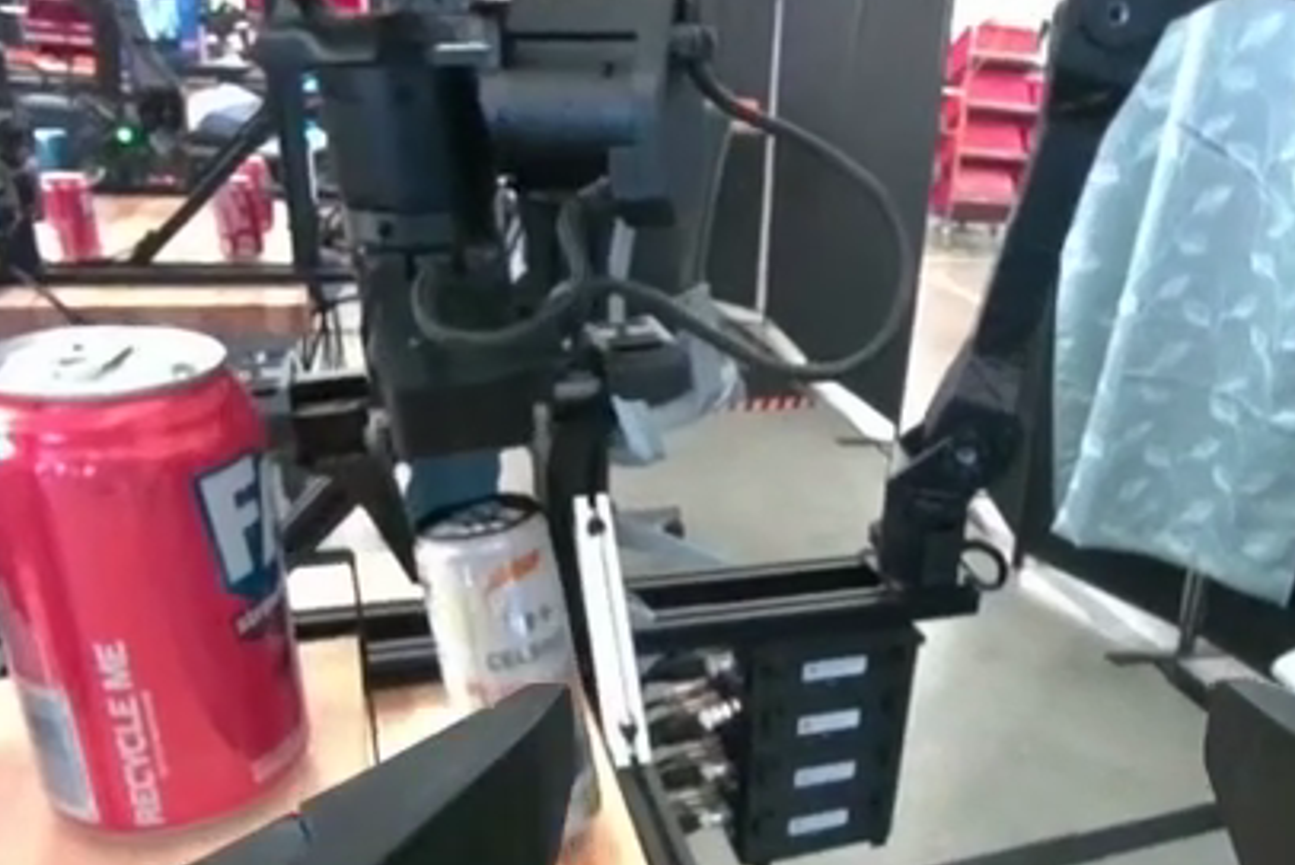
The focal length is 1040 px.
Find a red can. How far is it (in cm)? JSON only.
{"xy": [103, 419], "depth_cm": 22.7}
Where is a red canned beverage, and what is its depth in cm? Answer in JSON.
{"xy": [68, 189], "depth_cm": 147.7}
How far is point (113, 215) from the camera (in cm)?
165.9
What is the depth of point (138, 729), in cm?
25.2
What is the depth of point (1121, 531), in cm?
235.1
